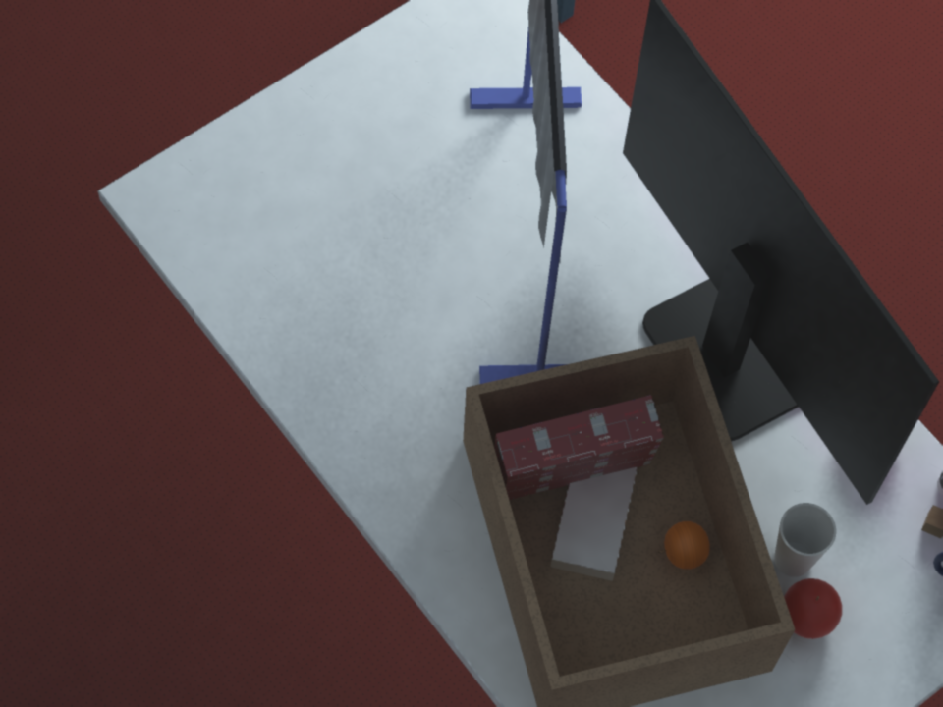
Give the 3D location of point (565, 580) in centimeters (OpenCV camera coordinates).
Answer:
(12.0, 29.2, 260.5)

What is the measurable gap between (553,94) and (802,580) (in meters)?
0.697

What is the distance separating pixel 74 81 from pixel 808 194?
1.386 m

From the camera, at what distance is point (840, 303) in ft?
7.712

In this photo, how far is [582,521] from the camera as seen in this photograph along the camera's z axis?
2608 millimetres

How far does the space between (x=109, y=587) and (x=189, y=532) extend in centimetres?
16.0

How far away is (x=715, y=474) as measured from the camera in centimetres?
257.4

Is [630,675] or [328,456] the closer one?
[630,675]

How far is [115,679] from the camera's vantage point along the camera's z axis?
3317mm

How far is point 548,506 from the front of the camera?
8.691ft

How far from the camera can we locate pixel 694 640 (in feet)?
8.450

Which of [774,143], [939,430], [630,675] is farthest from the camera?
[774,143]

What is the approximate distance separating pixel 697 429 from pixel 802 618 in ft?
0.899

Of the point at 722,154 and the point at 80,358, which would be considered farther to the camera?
the point at 80,358

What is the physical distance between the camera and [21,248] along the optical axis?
11.992 feet

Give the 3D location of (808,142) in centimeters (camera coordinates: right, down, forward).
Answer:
(63.0, -39.4, 379.6)

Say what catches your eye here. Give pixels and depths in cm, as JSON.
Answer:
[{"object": "cup", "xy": [803, 538], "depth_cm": 262.1}]

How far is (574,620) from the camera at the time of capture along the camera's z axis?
8.475ft
